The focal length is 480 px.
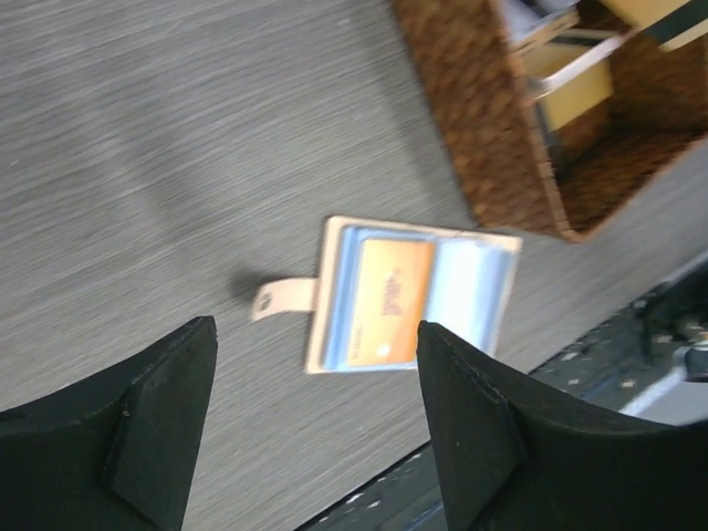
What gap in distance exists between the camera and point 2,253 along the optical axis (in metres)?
0.218

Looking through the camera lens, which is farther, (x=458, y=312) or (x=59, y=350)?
(x=458, y=312)

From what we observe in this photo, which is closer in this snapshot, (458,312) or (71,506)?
(71,506)

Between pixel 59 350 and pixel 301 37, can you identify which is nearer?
pixel 59 350

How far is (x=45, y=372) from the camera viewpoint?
23.9 cm

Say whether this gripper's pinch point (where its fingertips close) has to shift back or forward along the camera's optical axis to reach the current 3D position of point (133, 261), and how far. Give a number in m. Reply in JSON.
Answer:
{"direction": "forward", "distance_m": 0.099}

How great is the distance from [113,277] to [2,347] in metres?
0.063

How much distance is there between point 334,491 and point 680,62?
14.79 inches

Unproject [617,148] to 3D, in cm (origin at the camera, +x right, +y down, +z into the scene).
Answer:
(19.6, -8.7, 36.9)

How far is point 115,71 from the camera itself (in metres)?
0.225

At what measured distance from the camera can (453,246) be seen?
1.078 ft

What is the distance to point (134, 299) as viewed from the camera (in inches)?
9.92

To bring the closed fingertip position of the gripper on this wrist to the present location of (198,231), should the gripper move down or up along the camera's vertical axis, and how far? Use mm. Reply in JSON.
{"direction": "up", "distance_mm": 37}

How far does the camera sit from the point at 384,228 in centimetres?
31.7

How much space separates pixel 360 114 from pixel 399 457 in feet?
0.837

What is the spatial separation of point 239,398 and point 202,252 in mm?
97

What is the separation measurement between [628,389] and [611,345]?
6.2 cm

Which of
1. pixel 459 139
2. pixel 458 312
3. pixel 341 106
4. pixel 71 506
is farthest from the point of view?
pixel 458 312

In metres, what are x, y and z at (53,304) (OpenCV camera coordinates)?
(-0.154, 0.020, 0.233)

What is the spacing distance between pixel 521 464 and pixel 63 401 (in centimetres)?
7.5

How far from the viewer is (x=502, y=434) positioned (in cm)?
7.9

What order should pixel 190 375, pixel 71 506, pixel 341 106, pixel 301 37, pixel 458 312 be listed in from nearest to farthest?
pixel 71 506 < pixel 190 375 < pixel 301 37 < pixel 341 106 < pixel 458 312

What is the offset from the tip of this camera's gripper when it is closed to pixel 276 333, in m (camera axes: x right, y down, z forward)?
(-0.036, 0.024, 0.149)

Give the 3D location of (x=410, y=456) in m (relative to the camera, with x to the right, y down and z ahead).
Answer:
(0.044, 0.150, 0.378)

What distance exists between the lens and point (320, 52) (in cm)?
27.1

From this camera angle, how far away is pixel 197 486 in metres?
0.295

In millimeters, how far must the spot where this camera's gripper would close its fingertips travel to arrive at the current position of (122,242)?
147
